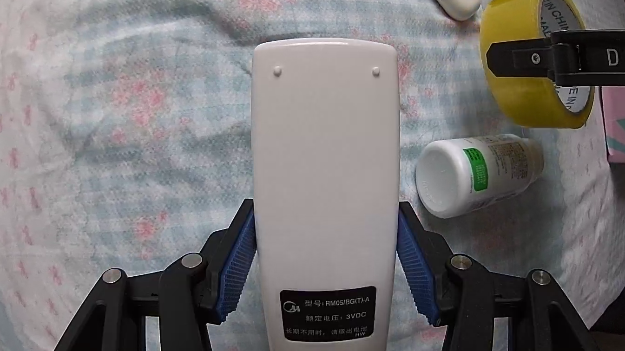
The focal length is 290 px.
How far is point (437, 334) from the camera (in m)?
0.18
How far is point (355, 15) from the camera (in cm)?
18.7
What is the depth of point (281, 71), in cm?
10.0
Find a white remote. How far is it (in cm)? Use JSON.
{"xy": [326, 98], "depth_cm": 10.1}
